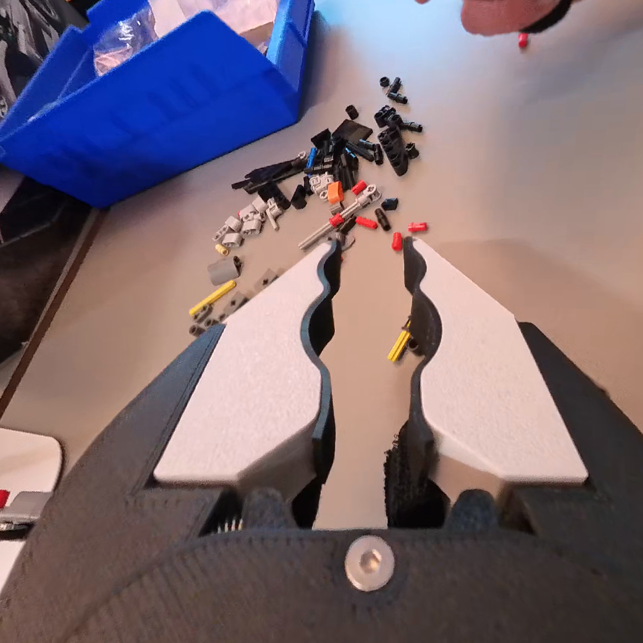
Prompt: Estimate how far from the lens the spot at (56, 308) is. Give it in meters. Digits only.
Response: 0.419

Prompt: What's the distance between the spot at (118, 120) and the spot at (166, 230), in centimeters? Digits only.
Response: 9.4

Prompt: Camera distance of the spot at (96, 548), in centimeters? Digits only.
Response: 6.2

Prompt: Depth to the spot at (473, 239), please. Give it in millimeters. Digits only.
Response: 197

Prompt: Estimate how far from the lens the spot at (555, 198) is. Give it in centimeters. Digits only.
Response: 18.0

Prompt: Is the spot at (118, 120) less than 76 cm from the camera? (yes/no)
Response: yes

